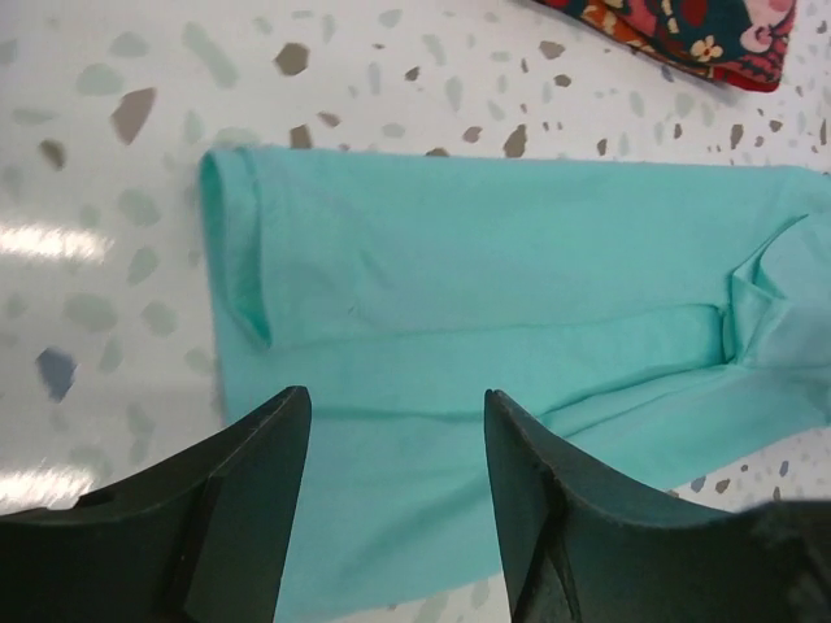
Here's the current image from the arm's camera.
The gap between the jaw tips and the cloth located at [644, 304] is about 27 cm.
